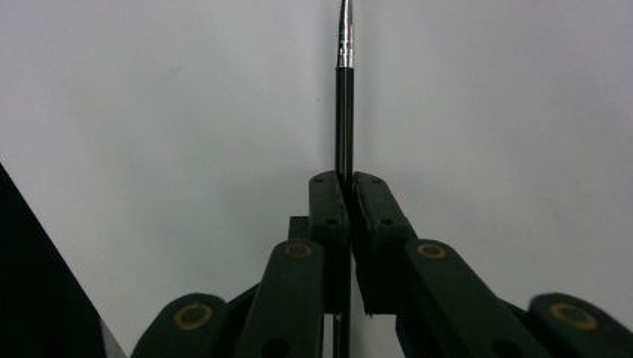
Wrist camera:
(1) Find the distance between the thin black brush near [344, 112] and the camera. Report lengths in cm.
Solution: I'd say 11.1 centimeters.
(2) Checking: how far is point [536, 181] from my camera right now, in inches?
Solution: That's 4.7 inches.
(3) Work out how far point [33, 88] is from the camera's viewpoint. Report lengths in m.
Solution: I'd say 0.121 meters.
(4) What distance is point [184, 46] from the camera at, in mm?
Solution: It's about 120 millimeters away.
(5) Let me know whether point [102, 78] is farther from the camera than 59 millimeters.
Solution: Yes
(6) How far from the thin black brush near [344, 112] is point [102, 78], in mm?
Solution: It comes to 91 millimeters.
